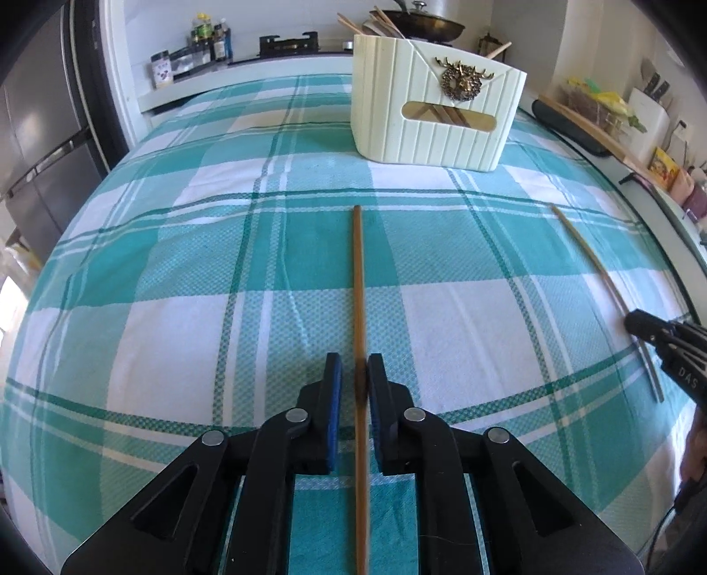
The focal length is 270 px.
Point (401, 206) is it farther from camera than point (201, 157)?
no

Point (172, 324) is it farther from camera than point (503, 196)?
no

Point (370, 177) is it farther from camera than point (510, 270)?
yes

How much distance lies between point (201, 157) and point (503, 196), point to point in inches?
12.9

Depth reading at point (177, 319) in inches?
5.4

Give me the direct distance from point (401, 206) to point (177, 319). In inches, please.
6.9

